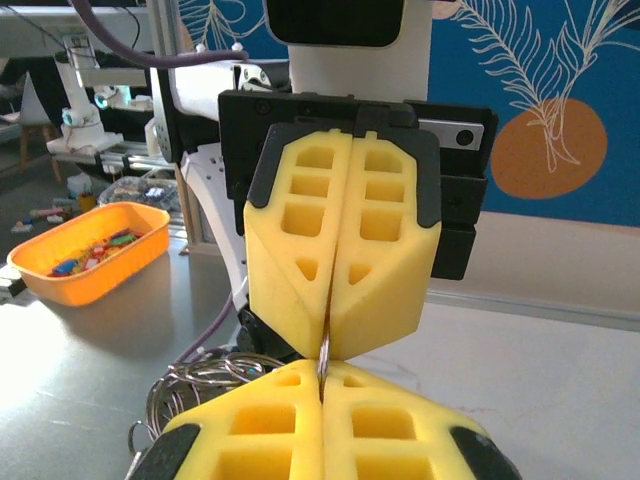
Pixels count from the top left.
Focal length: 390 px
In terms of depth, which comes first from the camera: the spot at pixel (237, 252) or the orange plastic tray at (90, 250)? the spot at pixel (237, 252)
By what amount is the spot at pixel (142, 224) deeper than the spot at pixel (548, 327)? roughly 171 millimetres
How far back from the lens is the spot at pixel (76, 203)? roughly 2702 millimetres
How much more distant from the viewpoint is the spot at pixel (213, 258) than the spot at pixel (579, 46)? roughly 224 millimetres
